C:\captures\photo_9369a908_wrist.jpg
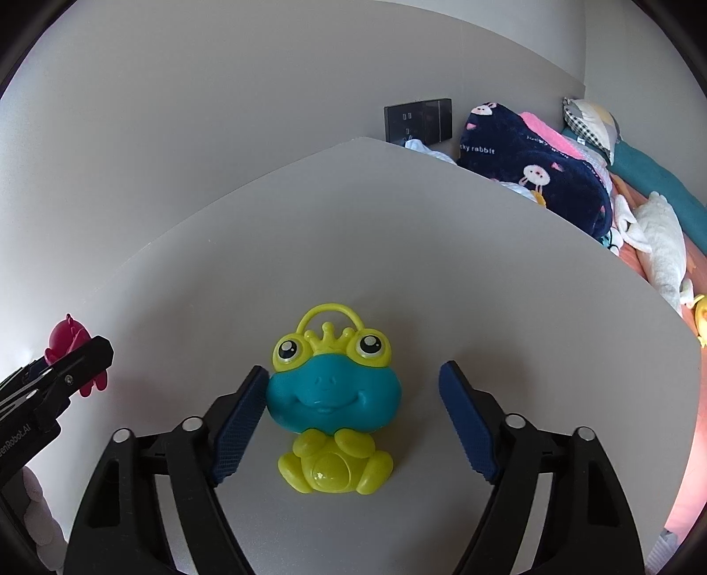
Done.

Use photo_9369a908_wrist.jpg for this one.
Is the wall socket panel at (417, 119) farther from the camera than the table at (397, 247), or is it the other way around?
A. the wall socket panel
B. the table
A. the wall socket panel
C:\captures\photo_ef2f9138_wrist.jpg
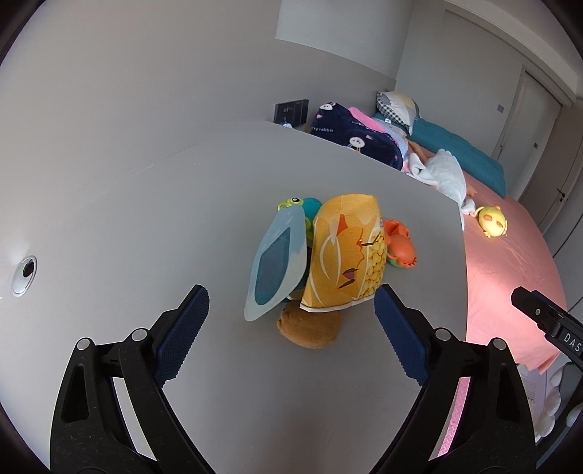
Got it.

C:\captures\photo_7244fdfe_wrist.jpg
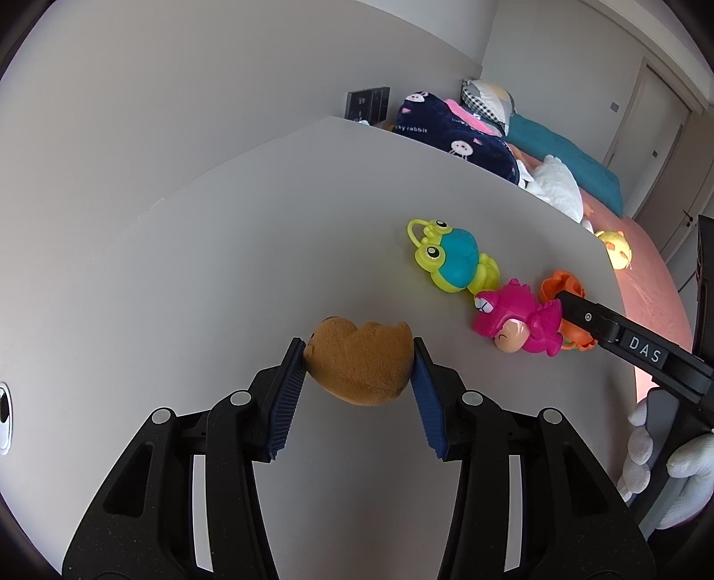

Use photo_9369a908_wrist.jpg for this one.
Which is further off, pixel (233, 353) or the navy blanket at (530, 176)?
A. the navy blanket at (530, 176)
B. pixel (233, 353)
A. the navy blanket at (530, 176)
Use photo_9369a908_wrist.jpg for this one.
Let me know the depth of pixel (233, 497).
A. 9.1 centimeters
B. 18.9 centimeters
A. 9.1 centimeters
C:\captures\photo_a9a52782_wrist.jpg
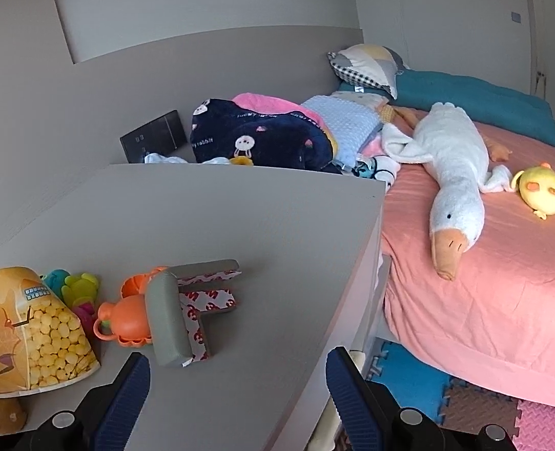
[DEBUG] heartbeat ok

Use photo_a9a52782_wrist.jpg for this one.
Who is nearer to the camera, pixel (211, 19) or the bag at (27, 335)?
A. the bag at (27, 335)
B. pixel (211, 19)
A. the bag at (27, 335)
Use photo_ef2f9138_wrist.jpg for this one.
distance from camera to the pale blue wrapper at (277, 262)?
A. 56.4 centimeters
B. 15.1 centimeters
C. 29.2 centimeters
B. 15.1 centimeters
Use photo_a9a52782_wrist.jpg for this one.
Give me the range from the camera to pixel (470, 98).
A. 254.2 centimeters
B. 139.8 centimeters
B. 139.8 centimeters
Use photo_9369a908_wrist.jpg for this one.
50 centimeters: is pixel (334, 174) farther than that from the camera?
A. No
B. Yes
A. No
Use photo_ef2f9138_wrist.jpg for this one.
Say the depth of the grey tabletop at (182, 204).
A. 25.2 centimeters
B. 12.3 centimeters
A. 25.2 centimeters
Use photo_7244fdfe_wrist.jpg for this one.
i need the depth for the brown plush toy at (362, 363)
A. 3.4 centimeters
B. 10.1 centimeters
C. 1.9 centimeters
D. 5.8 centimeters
B. 10.1 centimeters
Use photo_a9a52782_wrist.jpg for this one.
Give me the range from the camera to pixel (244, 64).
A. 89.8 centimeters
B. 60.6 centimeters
A. 89.8 centimeters
